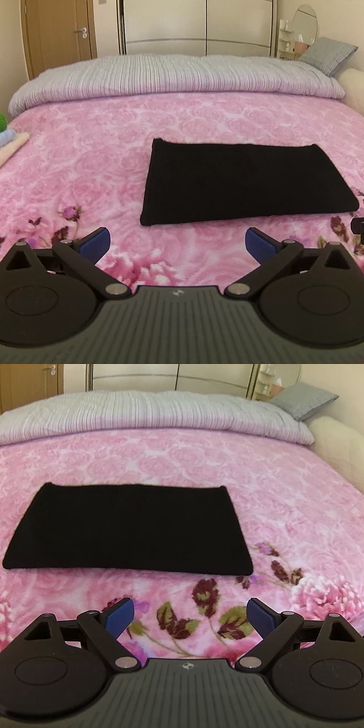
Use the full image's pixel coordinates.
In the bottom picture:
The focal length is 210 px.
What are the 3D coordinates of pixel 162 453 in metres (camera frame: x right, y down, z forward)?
(-0.067, -0.309, 0.649)

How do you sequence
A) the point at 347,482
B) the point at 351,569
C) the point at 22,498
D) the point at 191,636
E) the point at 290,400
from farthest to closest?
the point at 290,400 > the point at 347,482 > the point at 22,498 > the point at 351,569 > the point at 191,636

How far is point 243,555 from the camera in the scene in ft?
1.081

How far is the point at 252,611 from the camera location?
4.81 inches

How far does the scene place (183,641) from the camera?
24.5 centimetres

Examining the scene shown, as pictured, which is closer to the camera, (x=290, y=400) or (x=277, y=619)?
(x=277, y=619)

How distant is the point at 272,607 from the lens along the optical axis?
28.5cm

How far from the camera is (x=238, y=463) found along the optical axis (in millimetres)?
664

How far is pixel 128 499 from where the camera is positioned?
1.336ft

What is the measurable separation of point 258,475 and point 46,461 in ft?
2.348

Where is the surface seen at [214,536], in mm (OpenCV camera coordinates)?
(54, -17, 350)

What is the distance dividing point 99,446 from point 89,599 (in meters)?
0.612

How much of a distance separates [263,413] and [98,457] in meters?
0.892

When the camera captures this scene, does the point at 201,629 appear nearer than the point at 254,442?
Yes

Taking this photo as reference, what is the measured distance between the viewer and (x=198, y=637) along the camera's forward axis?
250mm

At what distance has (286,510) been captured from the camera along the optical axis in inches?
19.17

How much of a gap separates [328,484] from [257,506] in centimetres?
49.3
